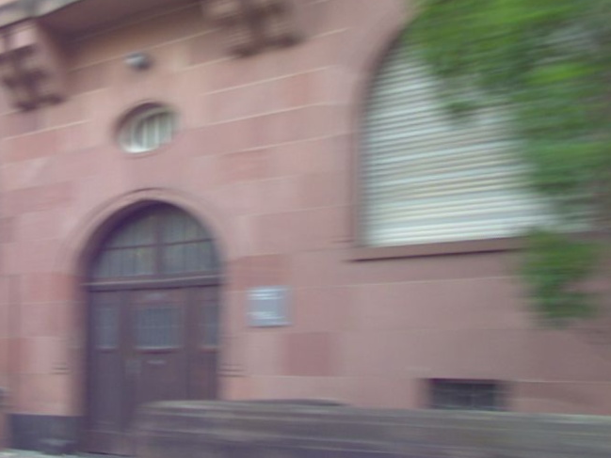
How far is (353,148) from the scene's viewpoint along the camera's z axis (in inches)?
411

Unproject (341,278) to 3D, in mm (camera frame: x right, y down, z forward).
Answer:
(351, 510, 10259)

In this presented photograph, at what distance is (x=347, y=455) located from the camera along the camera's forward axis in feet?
22.1

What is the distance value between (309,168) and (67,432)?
460 centimetres

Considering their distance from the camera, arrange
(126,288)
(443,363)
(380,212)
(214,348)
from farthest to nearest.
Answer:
(126,288)
(214,348)
(380,212)
(443,363)

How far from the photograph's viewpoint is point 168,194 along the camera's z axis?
11514 mm

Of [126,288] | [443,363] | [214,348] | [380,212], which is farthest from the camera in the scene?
[126,288]

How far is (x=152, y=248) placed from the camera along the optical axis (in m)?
11.9

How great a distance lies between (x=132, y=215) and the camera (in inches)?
478

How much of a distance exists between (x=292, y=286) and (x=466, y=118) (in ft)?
10.0

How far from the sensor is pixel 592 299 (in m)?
6.98

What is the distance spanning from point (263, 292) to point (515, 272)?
2.68 metres

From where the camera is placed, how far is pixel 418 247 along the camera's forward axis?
984 cm

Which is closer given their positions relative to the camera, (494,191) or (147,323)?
(494,191)

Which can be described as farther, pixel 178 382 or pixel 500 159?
pixel 178 382

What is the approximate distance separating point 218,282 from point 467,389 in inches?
125

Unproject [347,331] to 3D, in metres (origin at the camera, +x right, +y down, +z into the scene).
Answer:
(0.42, 1.04, 10.14)

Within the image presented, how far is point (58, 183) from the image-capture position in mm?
12448

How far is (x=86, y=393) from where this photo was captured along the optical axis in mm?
12166

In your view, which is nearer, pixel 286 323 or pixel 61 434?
pixel 286 323

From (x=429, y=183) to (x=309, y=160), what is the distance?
4.27ft

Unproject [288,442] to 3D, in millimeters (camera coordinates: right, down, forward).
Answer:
(-121, 1533, 7022)

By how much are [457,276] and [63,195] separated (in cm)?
543
